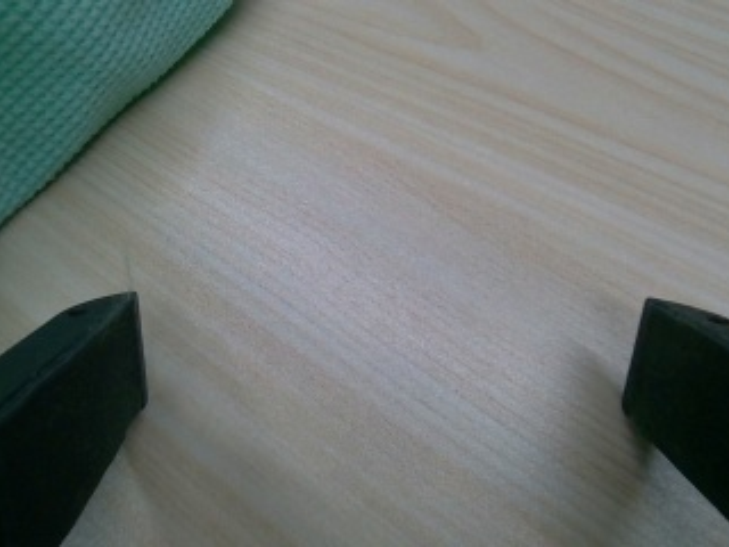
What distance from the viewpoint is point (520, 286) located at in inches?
4.38

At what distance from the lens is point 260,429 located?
0.095 meters

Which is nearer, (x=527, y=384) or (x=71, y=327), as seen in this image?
(x=71, y=327)

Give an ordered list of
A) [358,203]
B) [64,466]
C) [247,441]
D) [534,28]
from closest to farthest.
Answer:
[64,466] → [247,441] → [358,203] → [534,28]

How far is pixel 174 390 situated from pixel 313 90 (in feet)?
0.282

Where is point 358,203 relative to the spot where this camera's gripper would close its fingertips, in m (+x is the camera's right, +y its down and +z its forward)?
(-0.003, -0.023, 0.006)

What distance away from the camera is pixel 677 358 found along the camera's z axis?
74 millimetres

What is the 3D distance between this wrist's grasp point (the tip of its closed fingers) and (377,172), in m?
0.033

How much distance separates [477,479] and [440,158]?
7.5 centimetres

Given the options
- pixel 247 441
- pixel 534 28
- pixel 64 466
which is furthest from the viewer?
pixel 534 28

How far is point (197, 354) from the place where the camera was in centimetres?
10.1

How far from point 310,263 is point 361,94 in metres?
0.053

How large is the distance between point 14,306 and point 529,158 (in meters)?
0.126

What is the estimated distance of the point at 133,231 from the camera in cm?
11.3

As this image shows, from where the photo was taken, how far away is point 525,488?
3.66 inches

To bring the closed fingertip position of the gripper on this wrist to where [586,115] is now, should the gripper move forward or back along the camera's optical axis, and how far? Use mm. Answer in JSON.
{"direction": "forward", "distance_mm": 22}

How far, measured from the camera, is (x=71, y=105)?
109 millimetres

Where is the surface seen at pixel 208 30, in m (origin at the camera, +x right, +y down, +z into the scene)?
(-0.046, -0.072, 0.143)

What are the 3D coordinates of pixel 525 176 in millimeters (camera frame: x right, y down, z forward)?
(39, -24, 125)

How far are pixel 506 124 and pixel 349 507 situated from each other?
0.329ft

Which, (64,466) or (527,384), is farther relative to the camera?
(527,384)

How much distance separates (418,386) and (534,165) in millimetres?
65

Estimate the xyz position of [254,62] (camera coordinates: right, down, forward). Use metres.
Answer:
(-0.031, -0.060, 0.138)

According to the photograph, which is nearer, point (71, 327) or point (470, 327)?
point (71, 327)

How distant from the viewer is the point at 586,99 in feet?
0.451

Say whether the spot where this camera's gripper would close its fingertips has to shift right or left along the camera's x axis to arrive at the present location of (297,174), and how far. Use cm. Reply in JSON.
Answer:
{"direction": "left", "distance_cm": 1.8}

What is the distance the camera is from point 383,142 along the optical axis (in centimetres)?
12.7
